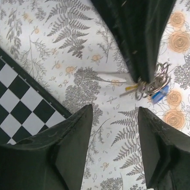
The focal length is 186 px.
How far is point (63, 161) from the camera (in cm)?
7.5
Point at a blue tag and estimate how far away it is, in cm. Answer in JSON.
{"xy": [159, 94], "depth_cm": 35.0}
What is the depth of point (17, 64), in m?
0.373
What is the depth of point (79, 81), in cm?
37.3
